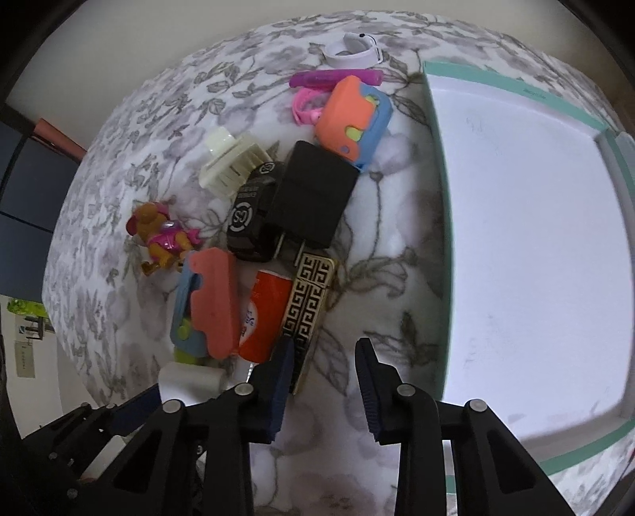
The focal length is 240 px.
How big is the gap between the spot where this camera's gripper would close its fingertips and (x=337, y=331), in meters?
0.01

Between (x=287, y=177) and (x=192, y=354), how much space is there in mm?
126

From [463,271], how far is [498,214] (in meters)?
0.05

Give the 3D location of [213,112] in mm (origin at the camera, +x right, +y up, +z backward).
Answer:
(-124, 191, -212)

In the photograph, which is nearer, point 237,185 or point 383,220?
point 383,220

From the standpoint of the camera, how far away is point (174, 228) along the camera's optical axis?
0.16 meters

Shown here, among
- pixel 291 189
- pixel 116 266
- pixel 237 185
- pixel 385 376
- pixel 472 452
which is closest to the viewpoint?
pixel 472 452

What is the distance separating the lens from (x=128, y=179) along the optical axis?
9.38 inches

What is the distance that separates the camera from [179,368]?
129 millimetres

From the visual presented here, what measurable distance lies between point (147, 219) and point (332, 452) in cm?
21.3

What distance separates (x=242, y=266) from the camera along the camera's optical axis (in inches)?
6.35

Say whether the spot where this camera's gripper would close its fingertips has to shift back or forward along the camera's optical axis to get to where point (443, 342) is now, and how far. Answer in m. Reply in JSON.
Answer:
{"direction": "back", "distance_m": 0.022}

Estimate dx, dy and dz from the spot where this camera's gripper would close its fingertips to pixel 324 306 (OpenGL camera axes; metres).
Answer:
(0.000, 0.021, -0.014)

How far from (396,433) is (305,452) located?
0.326ft

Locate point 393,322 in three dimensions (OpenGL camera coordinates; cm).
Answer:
(4.0, -2.4, -13.1)

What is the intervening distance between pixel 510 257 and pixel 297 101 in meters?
0.20

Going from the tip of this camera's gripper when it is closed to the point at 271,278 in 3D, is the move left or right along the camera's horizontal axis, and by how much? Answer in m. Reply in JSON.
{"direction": "left", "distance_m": 0.029}

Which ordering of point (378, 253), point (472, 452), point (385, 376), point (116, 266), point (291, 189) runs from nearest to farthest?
1. point (472, 452)
2. point (385, 376)
3. point (291, 189)
4. point (378, 253)
5. point (116, 266)

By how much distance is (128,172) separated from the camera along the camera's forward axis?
0.24 m

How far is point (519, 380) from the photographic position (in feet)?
0.33

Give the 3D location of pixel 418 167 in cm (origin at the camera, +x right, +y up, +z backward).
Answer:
(6.4, 7.5, -14.3)

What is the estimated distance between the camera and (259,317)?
0.428 ft

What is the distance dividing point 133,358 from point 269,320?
0.565 ft

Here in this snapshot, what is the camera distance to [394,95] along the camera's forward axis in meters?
0.16

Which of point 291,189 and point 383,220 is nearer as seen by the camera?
point 291,189

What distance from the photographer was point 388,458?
0.377 feet
